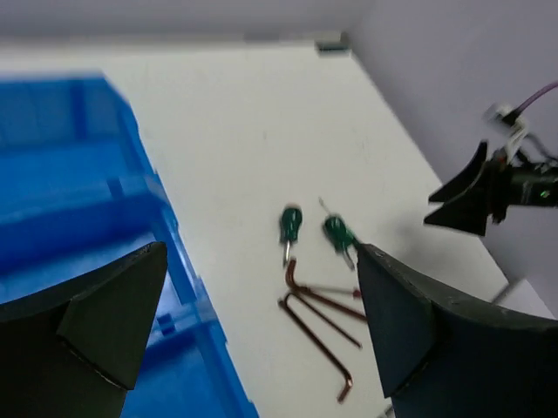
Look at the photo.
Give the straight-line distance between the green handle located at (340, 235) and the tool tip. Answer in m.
~0.434 m

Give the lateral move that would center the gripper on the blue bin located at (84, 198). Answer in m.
left by 0.183 m

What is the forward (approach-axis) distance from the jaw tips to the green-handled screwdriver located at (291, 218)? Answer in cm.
~25.4 cm

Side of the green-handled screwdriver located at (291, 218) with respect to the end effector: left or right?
right

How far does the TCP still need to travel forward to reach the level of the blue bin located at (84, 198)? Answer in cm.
~14.2 cm

